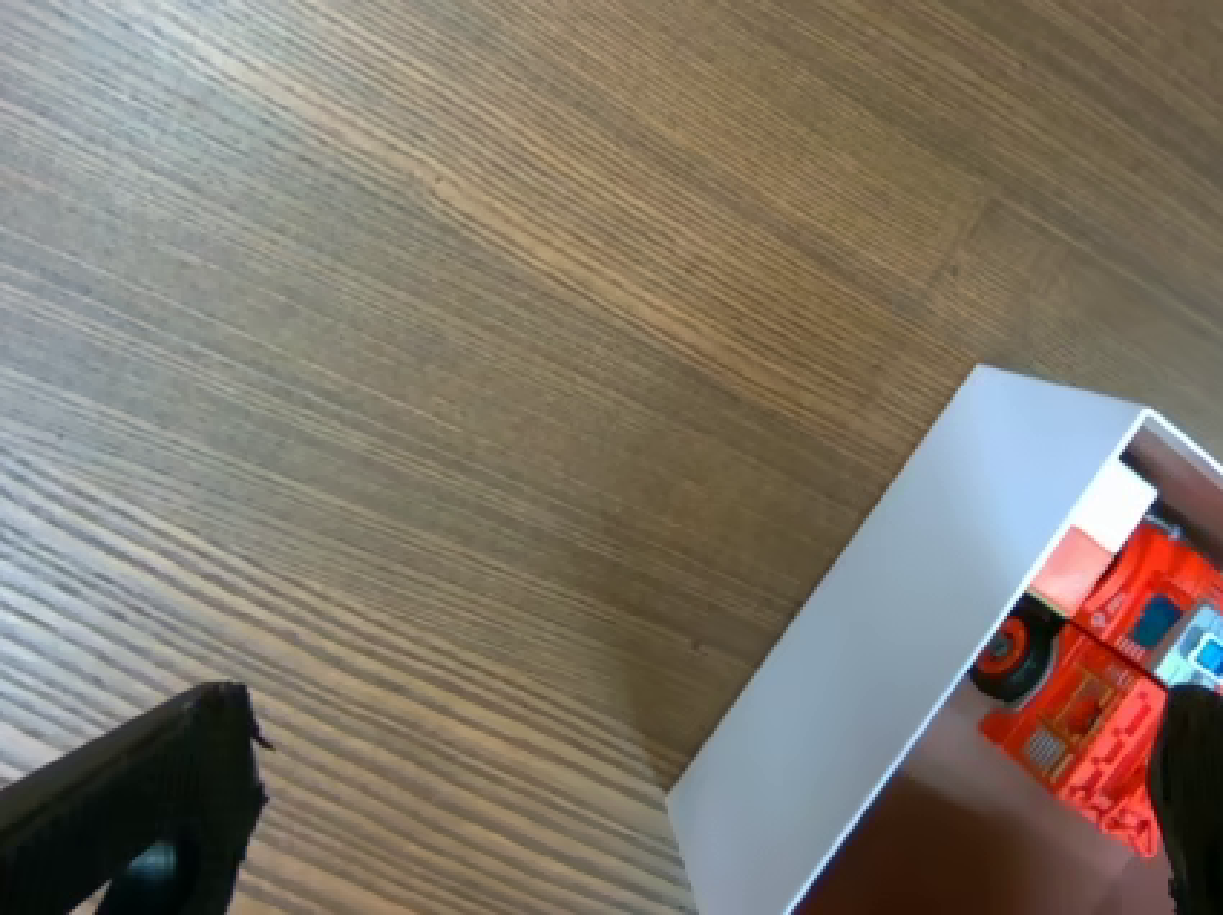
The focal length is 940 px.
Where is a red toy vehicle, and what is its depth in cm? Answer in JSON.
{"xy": [1083, 666], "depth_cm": 30.1}
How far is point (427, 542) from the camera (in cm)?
29.5
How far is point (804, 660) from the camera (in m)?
0.30
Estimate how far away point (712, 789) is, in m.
0.30
